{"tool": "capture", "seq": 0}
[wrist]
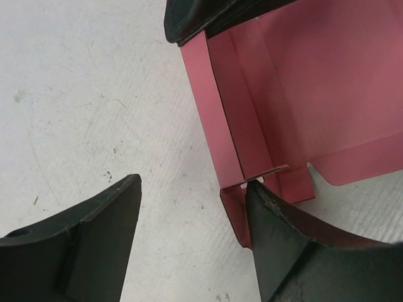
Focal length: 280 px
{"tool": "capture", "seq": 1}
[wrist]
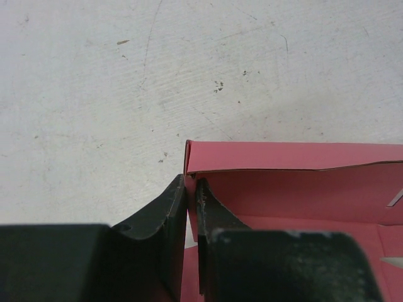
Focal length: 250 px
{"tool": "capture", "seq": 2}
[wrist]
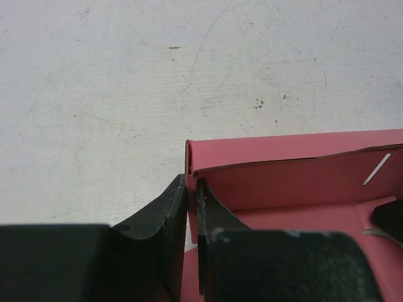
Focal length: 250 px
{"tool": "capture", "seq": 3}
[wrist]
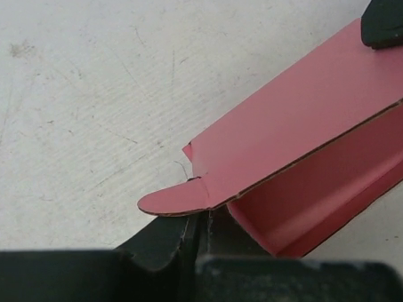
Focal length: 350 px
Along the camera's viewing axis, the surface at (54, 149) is 24 centimeters out.
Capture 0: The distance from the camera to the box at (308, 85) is 20 centimeters.
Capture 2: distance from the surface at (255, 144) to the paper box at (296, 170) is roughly 3 centimeters
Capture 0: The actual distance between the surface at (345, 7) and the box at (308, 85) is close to 6 centimeters.
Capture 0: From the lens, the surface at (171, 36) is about 14 centimeters away.
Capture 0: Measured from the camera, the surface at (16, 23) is 34 centimeters away.
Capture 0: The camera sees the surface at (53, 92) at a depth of 31 centimeters.
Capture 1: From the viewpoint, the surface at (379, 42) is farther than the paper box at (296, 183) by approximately 8 centimeters.
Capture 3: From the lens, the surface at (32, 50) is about 26 centimeters away.
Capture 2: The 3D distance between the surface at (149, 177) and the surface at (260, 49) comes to 17 centimeters.
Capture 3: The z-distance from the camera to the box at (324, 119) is 13 centimeters.
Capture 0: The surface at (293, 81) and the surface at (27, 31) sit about 32 centimeters from each other.
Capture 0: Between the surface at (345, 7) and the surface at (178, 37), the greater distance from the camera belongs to the surface at (345, 7).
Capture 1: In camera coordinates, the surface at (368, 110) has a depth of 19 centimeters.
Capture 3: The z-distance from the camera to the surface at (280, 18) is 23 centimeters.
